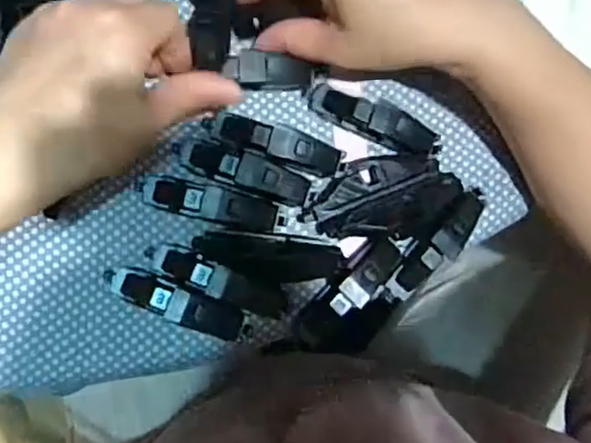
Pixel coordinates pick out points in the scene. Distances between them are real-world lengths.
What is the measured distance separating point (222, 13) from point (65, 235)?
0.489 feet

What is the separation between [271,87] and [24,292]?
174 millimetres

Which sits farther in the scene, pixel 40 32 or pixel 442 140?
pixel 442 140

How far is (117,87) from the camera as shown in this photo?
0.257 m

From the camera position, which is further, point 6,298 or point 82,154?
point 6,298

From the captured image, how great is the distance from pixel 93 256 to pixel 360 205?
0.147m

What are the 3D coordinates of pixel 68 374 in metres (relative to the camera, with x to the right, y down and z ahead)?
(-0.122, 0.082, 0.329)

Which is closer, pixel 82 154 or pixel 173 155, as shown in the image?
pixel 82 154

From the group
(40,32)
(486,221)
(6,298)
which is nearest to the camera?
(40,32)

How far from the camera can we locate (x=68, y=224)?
0.332 m

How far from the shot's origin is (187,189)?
340mm

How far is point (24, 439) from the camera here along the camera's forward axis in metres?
0.895

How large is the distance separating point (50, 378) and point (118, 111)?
0.515 ft

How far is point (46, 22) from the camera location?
0.848ft

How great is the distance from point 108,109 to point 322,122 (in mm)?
130

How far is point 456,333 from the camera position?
525 millimetres

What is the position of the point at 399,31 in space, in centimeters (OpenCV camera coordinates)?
(4.9, -9.1, 29.2)

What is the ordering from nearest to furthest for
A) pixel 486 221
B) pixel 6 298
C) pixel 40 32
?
pixel 40 32 → pixel 6 298 → pixel 486 221

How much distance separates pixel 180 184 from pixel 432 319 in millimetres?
292

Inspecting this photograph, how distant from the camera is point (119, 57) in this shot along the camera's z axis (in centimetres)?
25.5

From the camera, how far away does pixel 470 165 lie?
0.359 metres

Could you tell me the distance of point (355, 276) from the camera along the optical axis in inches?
12.96

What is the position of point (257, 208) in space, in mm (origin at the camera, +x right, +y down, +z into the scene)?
(-21, -7, 342)
